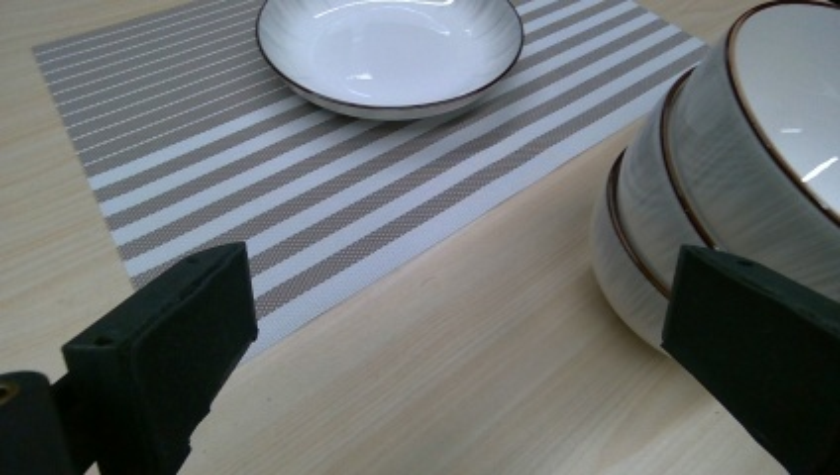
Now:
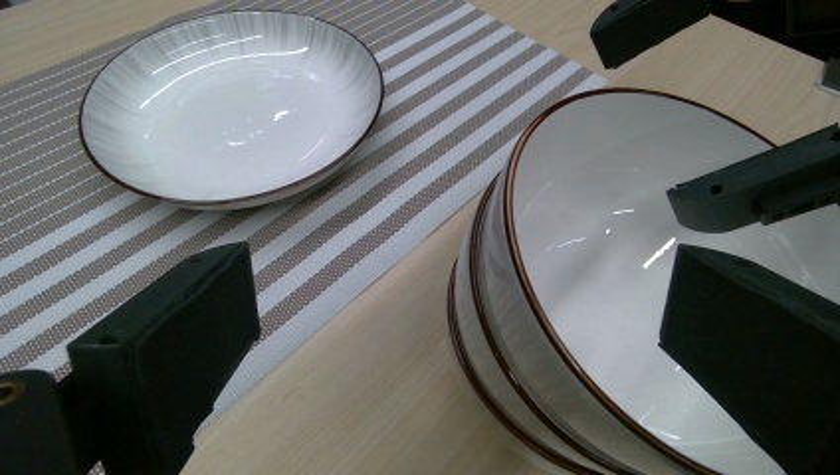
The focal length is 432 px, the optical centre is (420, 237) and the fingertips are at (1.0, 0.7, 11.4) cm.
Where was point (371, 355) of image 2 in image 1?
[501, 260]
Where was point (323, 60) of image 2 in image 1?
[459, 10]
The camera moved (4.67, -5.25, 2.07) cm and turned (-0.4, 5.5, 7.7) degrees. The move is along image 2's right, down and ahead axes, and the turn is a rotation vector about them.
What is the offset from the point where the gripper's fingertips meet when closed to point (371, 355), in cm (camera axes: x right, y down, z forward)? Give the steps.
Match in image 1: (501, 260)
Lens distortion: small
Corrected for the turn = (501, 260) rotated by (0.4, -5.5, -7.7) degrees = (461, 249)
Parallax in y = 249 - 355 = -106 px
Pixels from centre = 249 - 237 = 12 px
Depth = (focal length · move down - pixels from centre · move ahead) / parallax = (432 · (-5.25) - 12 · 2.07) / (-106) = (-2268 - 24.84) / (-106) = -2292.84 / (-106) = 21.6 cm
Right of the camera = (x - centre x) · depth / focal length = (371 - 420) · 21.6 / 432 = -2.5 cm
Down from the camera = (y - centre y) · depth / focal length = (355 - 237) · 21.6 / 432 = 5.9 cm
Offset = (right, down, depth) - fingertips = (-2.5, 5.9, 21.6) - (1.0, 0.7, 11.4) = (-3.5, 5.2, 10.2) cm
Between the fingers? no
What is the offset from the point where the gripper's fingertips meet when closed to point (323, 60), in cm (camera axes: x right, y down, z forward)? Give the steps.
Match in image 1: (459, 10)
Lens distortion: small
Corrected for the turn = (459, 10) rotated by (0.4, -5.5, -7.7) degrees = (387, 6)
Parallax in x = 387 - 323 = 64 px
Pixels from centre = 387 - 420 = -33 px
Depth = (focal length · move right - pixels from centre · move ahead) / parallax = (432 · 4.67 - (-33) · 2.07) / 64 = (2017.44 - (-68.31)) / 64 = 2085.75 / 64 = 32.6 cm
Right of the camera = (x - centre x) · depth / focal length = (323 - 420) · 32.6 / 432 = -7.3 cm
Down from the camera = (y - centre y) · depth / focal length = (60 - 237) · 32.6 / 432 = -13.4 cm
Offset = (right, down, depth) - fingertips = (-7.3, -13.4, 32.6) - (1.0, 0.7, 11.4) = (-8.3, -14.1, 21.2) cm
Between the fingers? no
